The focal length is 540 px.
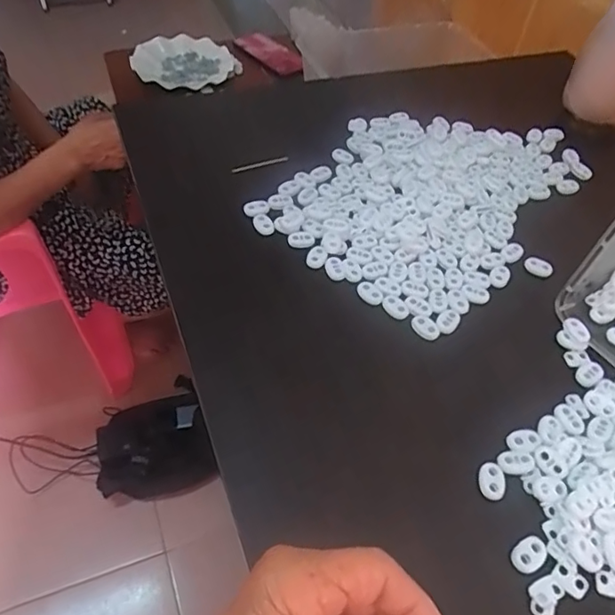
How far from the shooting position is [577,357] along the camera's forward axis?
1.313ft

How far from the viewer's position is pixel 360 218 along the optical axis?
0.470m

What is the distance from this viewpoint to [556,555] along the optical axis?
0.310 meters

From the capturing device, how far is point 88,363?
5.034 ft

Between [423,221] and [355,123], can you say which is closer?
[423,221]

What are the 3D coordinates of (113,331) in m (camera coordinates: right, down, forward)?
(-0.373, 0.045, 1.031)

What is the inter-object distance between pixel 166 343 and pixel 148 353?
0.050m

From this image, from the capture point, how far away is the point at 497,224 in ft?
1.591

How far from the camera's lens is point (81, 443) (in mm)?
1074

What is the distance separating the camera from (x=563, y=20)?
765mm

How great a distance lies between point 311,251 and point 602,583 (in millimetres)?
296

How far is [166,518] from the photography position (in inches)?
41.73

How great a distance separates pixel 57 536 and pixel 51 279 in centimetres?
53.9

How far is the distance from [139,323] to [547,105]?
87.4 centimetres

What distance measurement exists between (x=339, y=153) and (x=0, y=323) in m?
1.225

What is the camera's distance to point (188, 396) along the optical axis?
113.6cm

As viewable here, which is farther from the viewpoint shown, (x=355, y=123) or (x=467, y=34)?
(x=467, y=34)

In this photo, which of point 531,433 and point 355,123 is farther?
point 355,123

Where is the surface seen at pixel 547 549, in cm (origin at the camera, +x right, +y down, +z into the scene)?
(13.9, 14.0, 31.1)

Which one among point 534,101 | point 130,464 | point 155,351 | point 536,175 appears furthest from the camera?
point 155,351

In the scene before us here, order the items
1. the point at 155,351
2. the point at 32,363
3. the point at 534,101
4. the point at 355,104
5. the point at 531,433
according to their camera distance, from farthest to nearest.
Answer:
the point at 32,363 > the point at 155,351 > the point at 534,101 > the point at 355,104 > the point at 531,433

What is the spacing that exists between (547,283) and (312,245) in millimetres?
199

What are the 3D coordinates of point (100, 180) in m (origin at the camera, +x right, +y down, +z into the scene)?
(-0.401, -0.246, 1.042)
